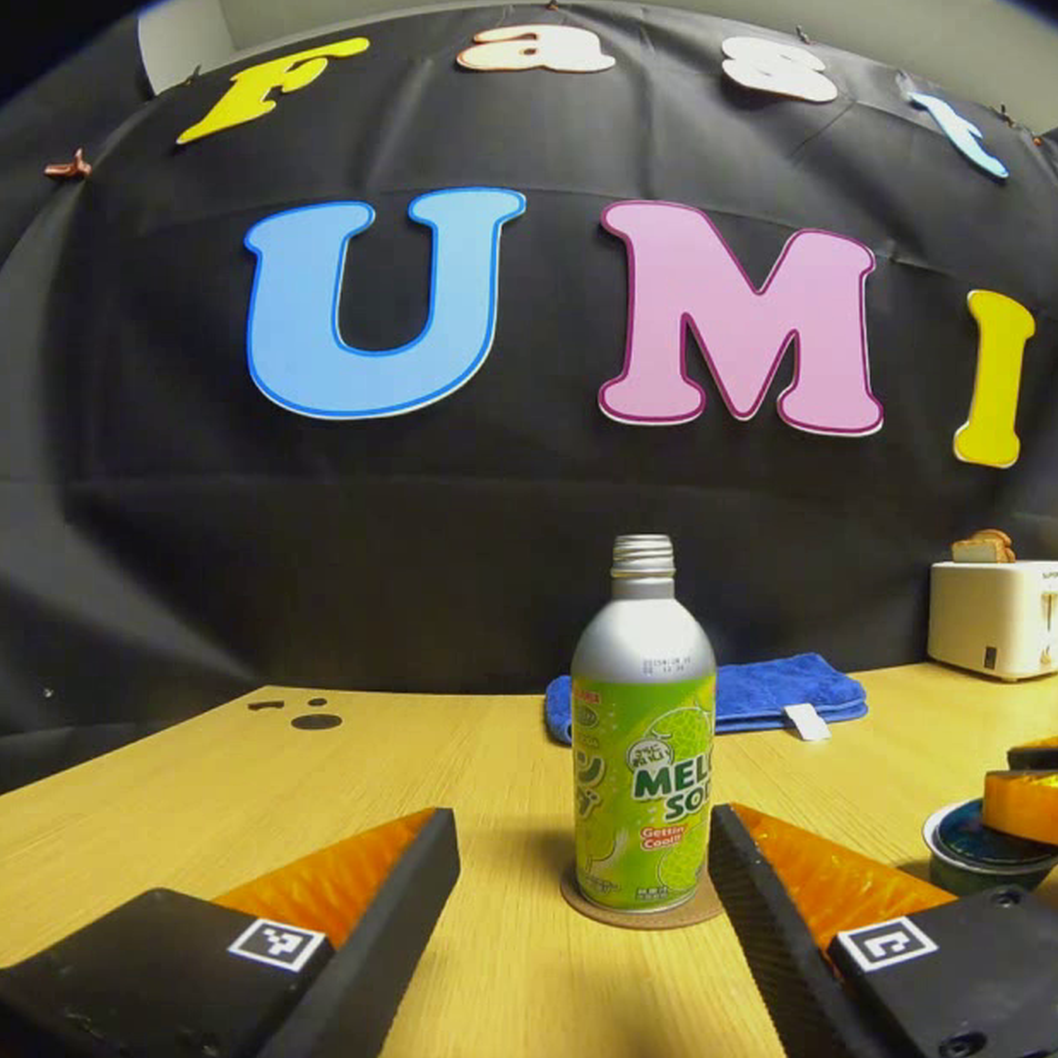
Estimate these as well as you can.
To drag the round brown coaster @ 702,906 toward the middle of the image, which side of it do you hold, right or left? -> Left
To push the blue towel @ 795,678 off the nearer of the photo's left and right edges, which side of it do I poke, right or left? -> Left
